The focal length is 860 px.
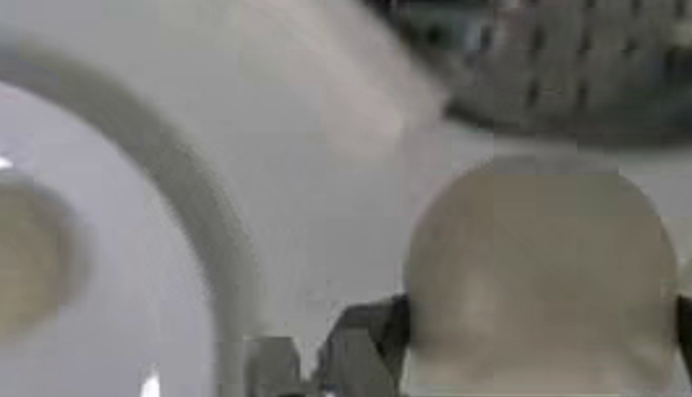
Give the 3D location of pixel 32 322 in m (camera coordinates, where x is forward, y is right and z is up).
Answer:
(0.494, -0.161, -0.063)

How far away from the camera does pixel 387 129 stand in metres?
0.32

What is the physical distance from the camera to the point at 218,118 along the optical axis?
501 millimetres

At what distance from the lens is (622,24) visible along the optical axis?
383 millimetres

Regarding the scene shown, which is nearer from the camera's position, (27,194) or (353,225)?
(27,194)

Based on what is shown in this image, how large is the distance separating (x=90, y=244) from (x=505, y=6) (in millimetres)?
257

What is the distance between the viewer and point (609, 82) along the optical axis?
0.38 metres

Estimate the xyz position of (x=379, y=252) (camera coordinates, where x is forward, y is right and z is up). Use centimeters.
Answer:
(53.2, 2.3, -3.2)

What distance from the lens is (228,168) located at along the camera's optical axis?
50.7cm

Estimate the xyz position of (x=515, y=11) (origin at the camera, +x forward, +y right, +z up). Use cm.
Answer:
(37.5, 7.7, 8.4)

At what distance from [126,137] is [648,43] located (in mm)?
285

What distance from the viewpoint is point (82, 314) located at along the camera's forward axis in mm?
497

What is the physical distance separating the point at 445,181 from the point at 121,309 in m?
0.20

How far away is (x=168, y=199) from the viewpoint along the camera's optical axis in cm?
50.4

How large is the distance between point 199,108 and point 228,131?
0.02 meters

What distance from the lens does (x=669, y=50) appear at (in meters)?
0.39

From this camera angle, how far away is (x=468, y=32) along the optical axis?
0.37 m

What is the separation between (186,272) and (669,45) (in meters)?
0.28

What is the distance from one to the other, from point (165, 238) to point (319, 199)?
91 mm
